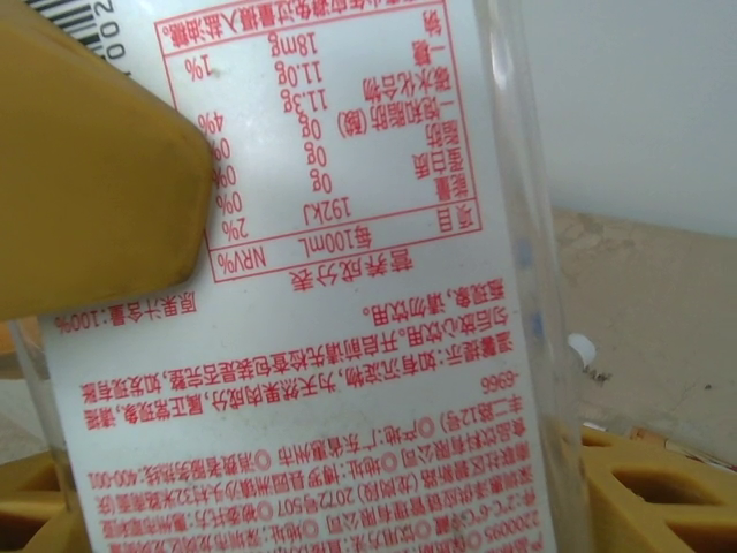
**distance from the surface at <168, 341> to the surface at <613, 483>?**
Approximately 6.4 centimetres.

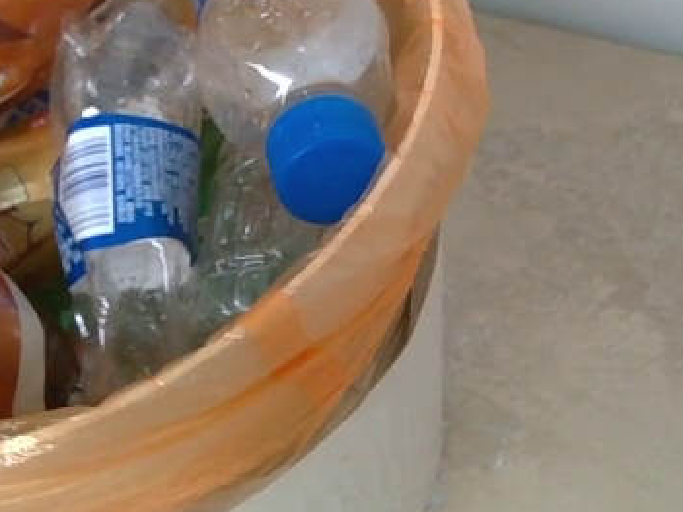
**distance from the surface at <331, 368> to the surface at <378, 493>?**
Approximately 14.7 centimetres.

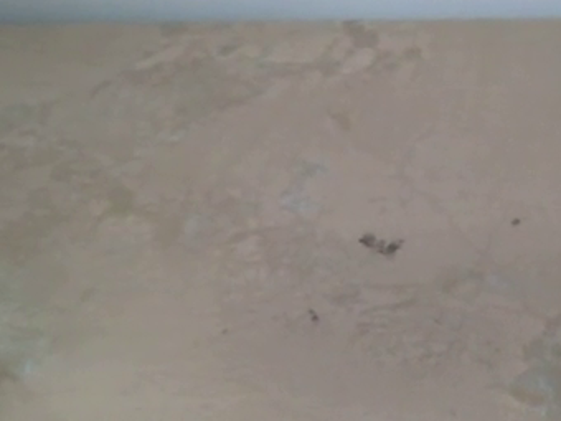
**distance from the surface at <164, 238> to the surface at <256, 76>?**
Approximately 18.6 centimetres.

